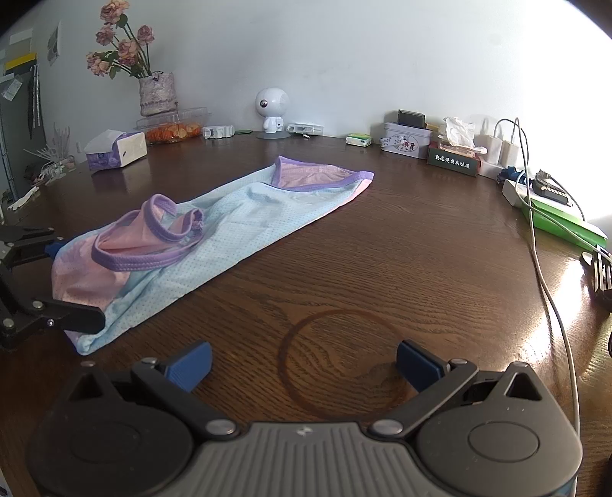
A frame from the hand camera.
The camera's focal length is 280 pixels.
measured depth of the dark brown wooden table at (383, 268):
22.8 centimeters
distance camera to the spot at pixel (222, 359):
15.9 centimeters
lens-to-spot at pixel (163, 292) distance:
18.0 centimeters
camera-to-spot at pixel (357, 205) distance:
32.4 centimeters
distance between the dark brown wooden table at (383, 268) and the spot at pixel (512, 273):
13.7 centimeters
